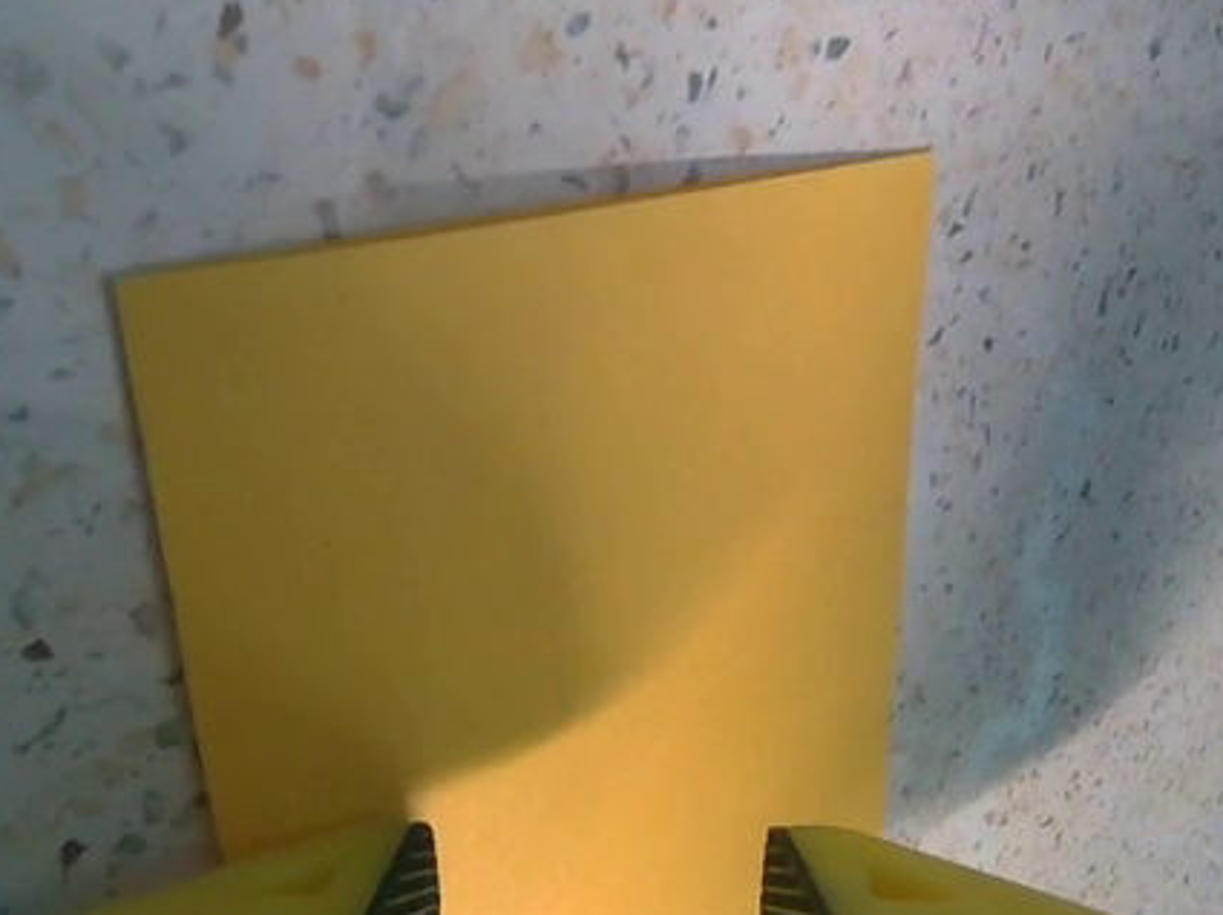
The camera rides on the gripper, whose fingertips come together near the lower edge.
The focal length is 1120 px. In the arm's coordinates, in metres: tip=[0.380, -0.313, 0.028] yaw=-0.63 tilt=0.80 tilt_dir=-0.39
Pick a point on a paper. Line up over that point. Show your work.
Paper: at (530, 499)
Going straight down, the gripper lands at: (485, 803)
Offset right in the picture ≈ 0.006 m
Offset up in the picture ≈ 0.028 m
Picture right, in the arm's axes = (cos(yaw), sin(yaw)) = (cos(-0.63), sin(-0.63)) = (0.808, -0.589)
Picture up, in the arm's axes = (-sin(yaw), cos(yaw)) = (0.589, 0.808)
Move = offset right · picture right + offset up · picture up = 0.006 · (0.808, -0.589) + 0.028 · (0.589, 0.808) = (0.021, 0.019) m
Target = tip + move = (0.380, -0.313) + (0.021, 0.019) = (0.401, -0.294) m
Length of the move = √(0.021² + 0.019²) = 0.028 m
Lined up before moving (within 0.02 m)? 0.028 ≥ 0.02, so no
